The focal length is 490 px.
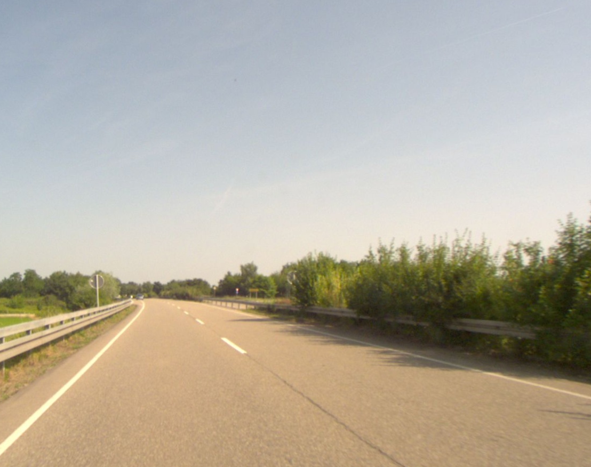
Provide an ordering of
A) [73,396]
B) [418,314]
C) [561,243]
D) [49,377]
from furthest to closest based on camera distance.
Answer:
1. [418,314]
2. [561,243]
3. [49,377]
4. [73,396]

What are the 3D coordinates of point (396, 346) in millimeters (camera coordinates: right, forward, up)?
(2621, 14414, -3172)

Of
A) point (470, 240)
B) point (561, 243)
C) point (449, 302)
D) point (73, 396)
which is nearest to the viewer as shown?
point (73, 396)

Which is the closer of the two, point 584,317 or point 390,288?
point 584,317

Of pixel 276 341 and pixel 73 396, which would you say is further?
pixel 276 341

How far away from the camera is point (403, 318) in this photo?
14839 millimetres

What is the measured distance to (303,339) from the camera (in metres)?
15.7

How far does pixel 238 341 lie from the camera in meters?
15.1

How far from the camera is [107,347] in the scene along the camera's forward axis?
1361cm

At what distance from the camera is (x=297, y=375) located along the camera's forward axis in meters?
9.35

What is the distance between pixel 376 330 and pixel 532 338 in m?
7.45

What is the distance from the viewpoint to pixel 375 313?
16.6 metres

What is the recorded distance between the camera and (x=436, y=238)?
14696 millimetres

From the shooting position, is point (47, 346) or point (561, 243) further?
point (561, 243)

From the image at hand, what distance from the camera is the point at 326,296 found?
22277 mm

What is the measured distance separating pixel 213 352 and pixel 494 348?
6563 mm

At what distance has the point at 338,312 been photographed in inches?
842

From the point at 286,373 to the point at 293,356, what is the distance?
238 centimetres

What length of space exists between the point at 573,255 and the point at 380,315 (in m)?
6.86

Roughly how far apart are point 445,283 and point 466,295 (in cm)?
76

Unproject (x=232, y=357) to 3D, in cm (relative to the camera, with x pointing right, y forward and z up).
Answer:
(-156, 1153, -299)

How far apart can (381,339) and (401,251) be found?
366cm

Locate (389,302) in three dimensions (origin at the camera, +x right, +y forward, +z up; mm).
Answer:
(2590, 15559, -2113)
